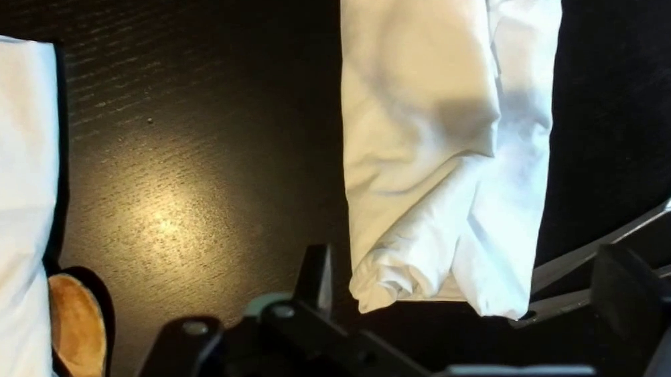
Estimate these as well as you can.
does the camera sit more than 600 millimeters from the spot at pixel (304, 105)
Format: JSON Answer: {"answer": false}
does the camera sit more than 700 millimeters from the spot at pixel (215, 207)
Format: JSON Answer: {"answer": false}
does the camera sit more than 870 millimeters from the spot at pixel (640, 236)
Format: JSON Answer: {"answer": false}
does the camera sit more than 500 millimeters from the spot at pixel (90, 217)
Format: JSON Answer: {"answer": false}
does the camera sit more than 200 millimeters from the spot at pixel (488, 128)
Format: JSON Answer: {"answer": true}
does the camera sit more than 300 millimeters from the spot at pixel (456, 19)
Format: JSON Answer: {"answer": true}
